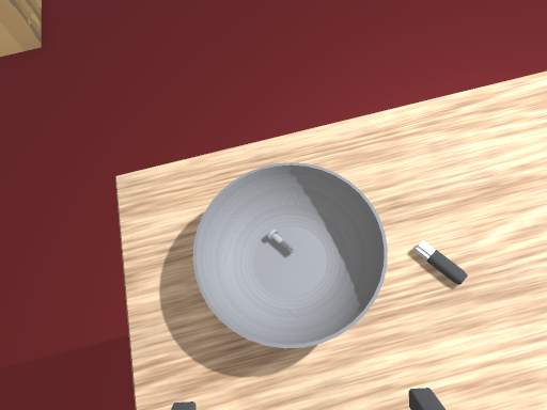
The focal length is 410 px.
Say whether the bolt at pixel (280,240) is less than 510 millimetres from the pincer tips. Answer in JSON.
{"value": true}
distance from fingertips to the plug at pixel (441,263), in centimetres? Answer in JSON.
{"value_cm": 28.9}
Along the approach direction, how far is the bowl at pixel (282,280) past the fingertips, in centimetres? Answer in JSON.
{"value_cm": 25.6}
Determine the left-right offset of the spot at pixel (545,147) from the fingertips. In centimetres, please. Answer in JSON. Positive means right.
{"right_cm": 29.5}
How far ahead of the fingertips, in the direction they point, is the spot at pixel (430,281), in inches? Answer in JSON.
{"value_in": 9.7}
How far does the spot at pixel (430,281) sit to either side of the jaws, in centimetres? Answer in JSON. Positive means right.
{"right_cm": 14.7}
